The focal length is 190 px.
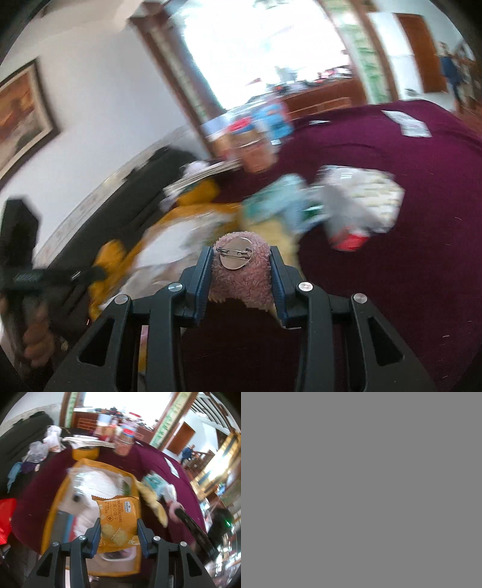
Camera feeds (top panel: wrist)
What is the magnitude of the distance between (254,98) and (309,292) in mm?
565

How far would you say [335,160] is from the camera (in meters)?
0.331

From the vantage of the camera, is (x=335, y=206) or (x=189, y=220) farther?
(x=189, y=220)

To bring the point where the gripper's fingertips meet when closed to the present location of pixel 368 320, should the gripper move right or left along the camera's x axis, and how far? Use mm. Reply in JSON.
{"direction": "right", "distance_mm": 51}

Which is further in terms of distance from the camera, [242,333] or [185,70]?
[185,70]

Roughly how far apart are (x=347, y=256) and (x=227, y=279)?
0.456 ft

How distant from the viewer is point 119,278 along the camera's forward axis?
27.3 centimetres

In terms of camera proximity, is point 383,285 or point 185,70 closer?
point 383,285

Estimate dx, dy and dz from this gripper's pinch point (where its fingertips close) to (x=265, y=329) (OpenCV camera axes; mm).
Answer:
(24, 87, 21)

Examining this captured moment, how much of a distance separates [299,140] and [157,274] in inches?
19.41

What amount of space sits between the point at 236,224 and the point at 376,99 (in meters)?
1.361

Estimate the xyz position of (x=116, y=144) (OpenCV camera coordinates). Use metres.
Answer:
(-1.040, -0.488, 1.253)

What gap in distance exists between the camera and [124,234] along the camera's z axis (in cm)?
105.4

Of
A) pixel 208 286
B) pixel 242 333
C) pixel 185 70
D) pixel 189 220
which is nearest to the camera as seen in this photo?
pixel 208 286

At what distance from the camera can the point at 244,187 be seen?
1.392 ft

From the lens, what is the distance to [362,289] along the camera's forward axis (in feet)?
0.434

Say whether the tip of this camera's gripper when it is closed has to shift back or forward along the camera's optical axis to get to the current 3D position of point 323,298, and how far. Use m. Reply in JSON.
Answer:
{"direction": "back", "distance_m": 0.063}

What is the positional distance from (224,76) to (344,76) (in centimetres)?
103.1

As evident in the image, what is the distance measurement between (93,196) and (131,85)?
3.478 feet

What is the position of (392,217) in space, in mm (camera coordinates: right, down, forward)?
(170, 17, 154)

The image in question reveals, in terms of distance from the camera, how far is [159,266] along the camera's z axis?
9.91 inches

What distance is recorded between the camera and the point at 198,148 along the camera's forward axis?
189.1cm

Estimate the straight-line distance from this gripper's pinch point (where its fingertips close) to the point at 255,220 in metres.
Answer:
0.093

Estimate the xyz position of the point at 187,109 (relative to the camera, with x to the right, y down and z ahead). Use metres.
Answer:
(-0.508, -0.901, 1.593)

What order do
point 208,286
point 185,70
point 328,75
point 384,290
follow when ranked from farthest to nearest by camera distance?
point 185,70 → point 328,75 → point 384,290 → point 208,286

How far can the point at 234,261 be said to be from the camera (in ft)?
0.363

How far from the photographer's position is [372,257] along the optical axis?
151 millimetres
